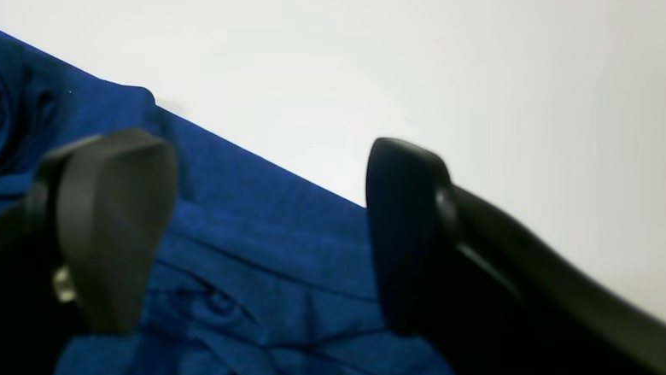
Seen from the camera, pixel column 27, row 91 lies at a depth of 23.4 cm.
Seen from the camera, pixel column 221, row 182 lies at a depth of 23.9 cm.
Seen from the camera, pixel column 369, row 88 lies at a depth of 26.1 cm.
